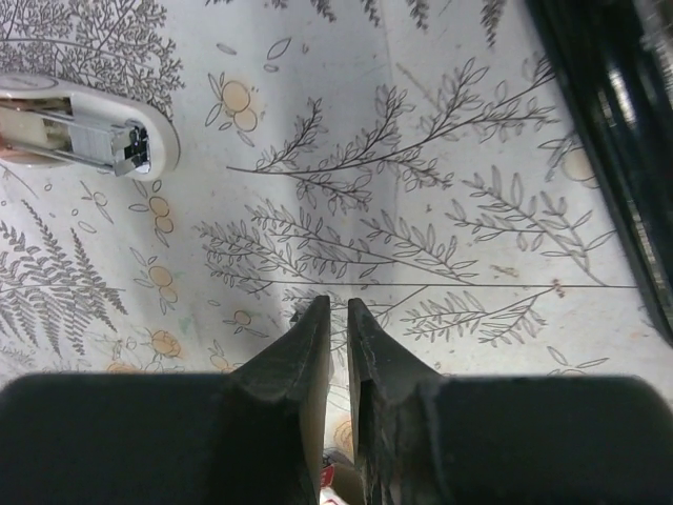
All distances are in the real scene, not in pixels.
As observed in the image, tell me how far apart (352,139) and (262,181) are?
0.04 metres

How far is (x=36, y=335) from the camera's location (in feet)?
0.83

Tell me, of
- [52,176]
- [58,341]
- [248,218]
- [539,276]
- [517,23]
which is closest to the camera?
[517,23]

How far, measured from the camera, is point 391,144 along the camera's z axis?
4.90 inches

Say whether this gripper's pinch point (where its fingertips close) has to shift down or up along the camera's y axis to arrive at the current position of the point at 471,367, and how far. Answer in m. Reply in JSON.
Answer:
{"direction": "down", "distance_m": 0.023}

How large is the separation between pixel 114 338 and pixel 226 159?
0.460ft

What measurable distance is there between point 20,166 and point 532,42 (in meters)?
0.21

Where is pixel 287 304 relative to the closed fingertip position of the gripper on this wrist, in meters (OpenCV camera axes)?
(-0.021, 0.001, 0.021)

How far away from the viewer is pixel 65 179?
0.18 meters

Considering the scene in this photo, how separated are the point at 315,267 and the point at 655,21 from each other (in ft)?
0.38

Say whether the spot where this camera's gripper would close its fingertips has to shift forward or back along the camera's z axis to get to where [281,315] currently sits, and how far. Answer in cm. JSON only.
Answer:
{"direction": "forward", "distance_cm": 2.5}

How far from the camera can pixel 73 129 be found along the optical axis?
14.0 centimetres

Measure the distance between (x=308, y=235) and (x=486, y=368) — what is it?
0.08 meters

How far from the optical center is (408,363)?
0.09 m

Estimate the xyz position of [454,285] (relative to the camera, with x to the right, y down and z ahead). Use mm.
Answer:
(39, 10, 140)

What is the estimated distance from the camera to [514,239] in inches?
4.96

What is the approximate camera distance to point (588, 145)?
103 millimetres

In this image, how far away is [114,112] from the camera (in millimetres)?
140

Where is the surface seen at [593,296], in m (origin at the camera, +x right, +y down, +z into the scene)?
(0.078, 0.012, 0.126)

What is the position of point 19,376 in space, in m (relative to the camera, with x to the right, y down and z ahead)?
(-0.227, 0.084, 0.288)

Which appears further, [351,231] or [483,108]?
[351,231]

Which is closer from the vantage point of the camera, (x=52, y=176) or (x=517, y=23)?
(x=517, y=23)

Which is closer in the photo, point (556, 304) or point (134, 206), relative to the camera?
point (556, 304)

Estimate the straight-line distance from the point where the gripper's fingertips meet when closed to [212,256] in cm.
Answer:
5.9

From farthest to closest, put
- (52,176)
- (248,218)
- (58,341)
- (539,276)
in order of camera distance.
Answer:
(58,341) > (52,176) > (248,218) > (539,276)

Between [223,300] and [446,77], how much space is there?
0.416ft

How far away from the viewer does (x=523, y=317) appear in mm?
137
